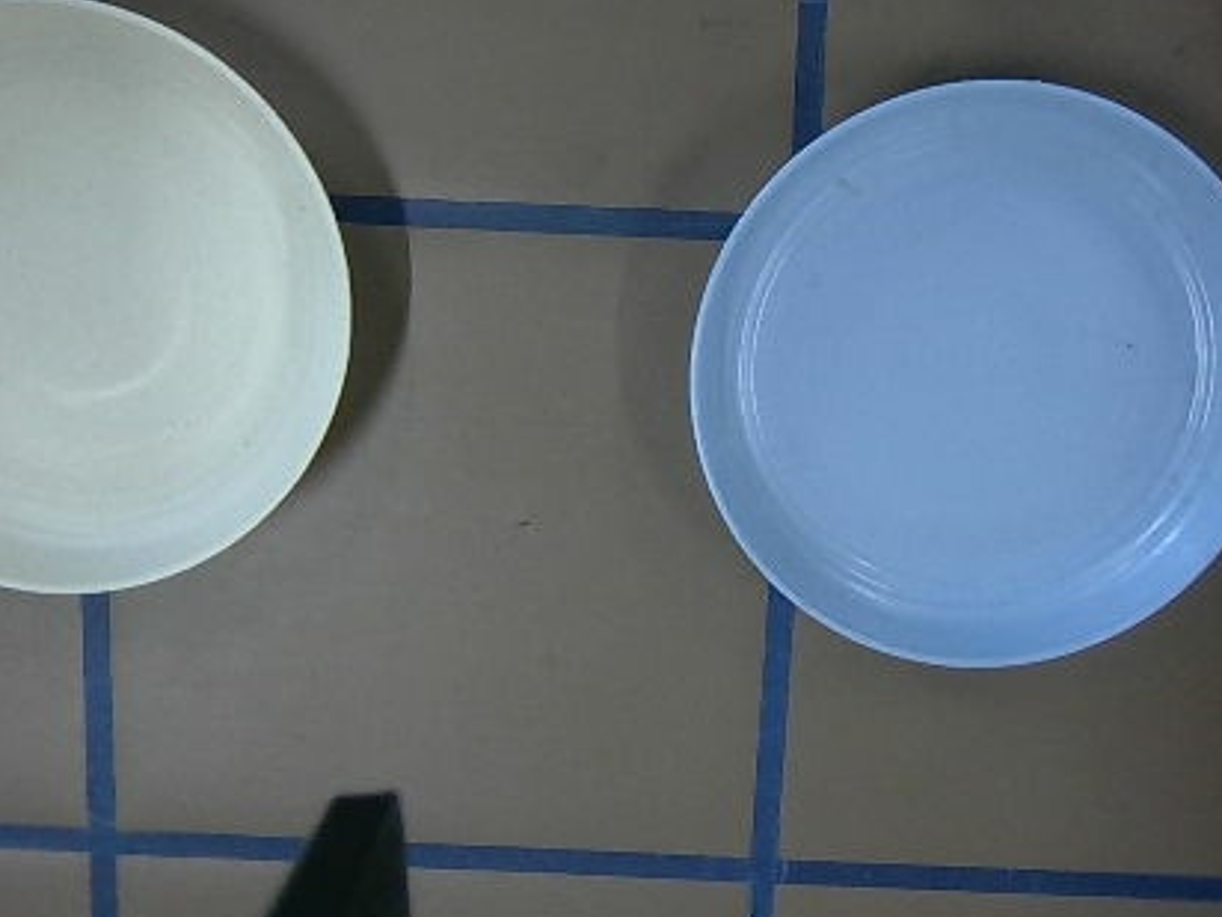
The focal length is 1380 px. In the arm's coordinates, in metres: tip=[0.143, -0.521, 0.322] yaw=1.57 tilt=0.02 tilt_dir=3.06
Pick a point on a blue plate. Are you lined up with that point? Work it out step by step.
Blue plate: at (992, 366)
Going straight down, the gripper lands at: (751, 404)
Offset right in the image ≈ 0.084 m
Offset up in the image ≈ 0.011 m
Image right, in the arm's axes = (cos(yaw), sin(yaw)) = (cos(1.57), sin(1.57)) = (0.001, 1.000)
Image up, in the arm's axes = (-sin(yaw), cos(yaw)) = (-1.000, 0.001)
Move = offset right · image right + offset up · image up = 0.084 · (0.001, 1.000) + 0.011 · (-1.000, 0.001) = (-0.011, 0.084) m
Goal = tip + move = (0.143, -0.521) + (-0.011, 0.084) = (0.132, -0.437) m
Distance to move = √((-0.011)² + 0.084²) = 0.085 m
Lined up (within 0.02 m)? 0.085 ≥ 0.02, so no
